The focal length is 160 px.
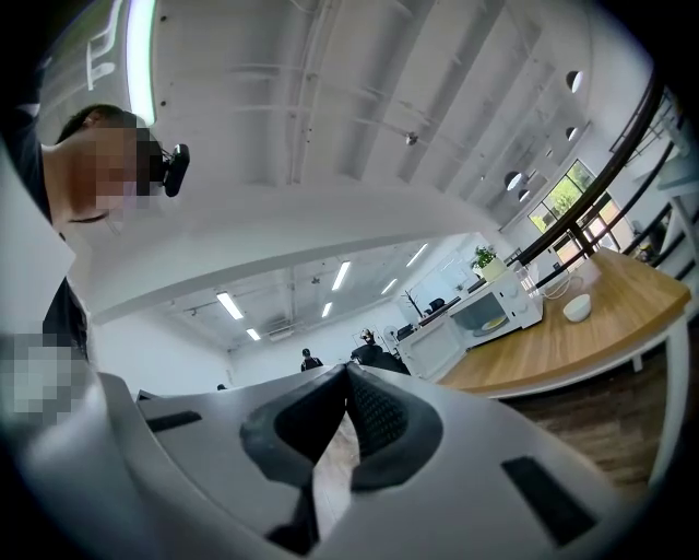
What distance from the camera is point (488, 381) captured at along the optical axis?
1.265ft

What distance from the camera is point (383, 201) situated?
8.490ft

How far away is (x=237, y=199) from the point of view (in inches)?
66.00

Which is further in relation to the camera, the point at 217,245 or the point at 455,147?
the point at 455,147

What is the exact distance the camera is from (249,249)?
1421 millimetres

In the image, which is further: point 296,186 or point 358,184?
point 358,184

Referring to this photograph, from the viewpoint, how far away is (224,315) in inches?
139.61

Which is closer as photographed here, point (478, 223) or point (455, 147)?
point (455, 147)

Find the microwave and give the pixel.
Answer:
(492, 311)

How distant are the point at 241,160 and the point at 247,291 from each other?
272.7 cm

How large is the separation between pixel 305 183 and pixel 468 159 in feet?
13.02

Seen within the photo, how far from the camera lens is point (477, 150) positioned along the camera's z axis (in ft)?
8.96

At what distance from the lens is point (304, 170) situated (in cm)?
196.9

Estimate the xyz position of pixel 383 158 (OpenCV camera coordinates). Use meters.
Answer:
(0.656, -2.368, 2.631)

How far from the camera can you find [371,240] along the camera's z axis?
2.01m

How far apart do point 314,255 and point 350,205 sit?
3.404ft

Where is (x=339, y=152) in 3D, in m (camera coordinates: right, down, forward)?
(-0.160, -2.121, 2.251)

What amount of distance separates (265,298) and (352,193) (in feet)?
10.70
